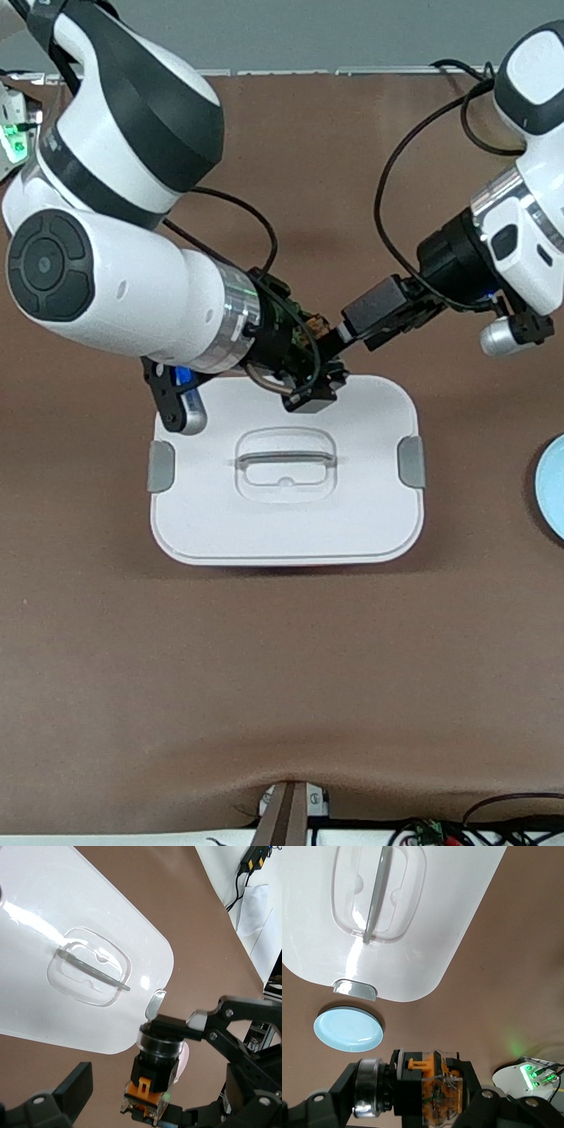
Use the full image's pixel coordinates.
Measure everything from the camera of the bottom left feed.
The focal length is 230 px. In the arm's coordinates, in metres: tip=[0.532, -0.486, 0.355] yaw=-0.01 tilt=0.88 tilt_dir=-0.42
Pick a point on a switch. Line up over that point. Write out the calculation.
Switch: pixel (156, 1072)
Going straight down, the gripper lands at: (47, 999)
Offset right in the picture ≈ 0.010 m
Offset up in the picture ≈ -0.013 m
Picture right, in the arm's axes = (cos(yaw), sin(yaw)) = (cos(-0.01), sin(-0.01)) = (1.000, -0.010)
Picture up, in the arm's axes = (-sin(yaw), cos(yaw)) = (0.010, 1.000)
Move = offset right × picture right + offset up × picture up = 0.010 × (1.000, -0.010) + (-0.013) × (0.010, 1.000) = (0.010, -0.013) m
Goal = tip + move = (0.532, -0.486) + (0.010, -0.013) = (0.542, -0.499) m
Distance to move = √(0.010² + (-0.013)²) = 0.016 m
Lined up already (within 0.02 m)? 0.016 < 0.02, so yes
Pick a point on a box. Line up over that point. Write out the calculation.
Box: pixel (53, 922)
Going straight down, the gripper lands at: (47, 999)
Offset right in the picture ≈ 0.027 m
Offset up in the picture ≈ 0.092 m
Picture right, in the arm's axes = (cos(yaw), sin(yaw)) = (cos(-0.01), sin(-0.01)) = (1.000, -0.010)
Picture up, in the arm's axes = (-sin(yaw), cos(yaw)) = (0.010, 1.000)
Move = offset right × picture right + offset up × picture up = 0.027 × (1.000, -0.010) + 0.092 × (0.010, 1.000) = (0.028, 0.092) m
Goal = tip + move = (0.532, -0.486) + (0.028, 0.092) = (0.560, -0.394) m
Distance to move = √(0.028² + 0.092²) = 0.096 m
Lined up already (within 0.02 m)? 0.096 ≥ 0.02, so no
